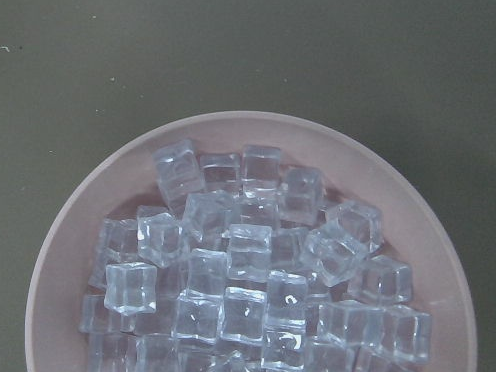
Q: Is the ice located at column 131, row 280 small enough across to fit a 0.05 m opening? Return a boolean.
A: True
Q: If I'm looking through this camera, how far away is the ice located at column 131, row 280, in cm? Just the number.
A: 25
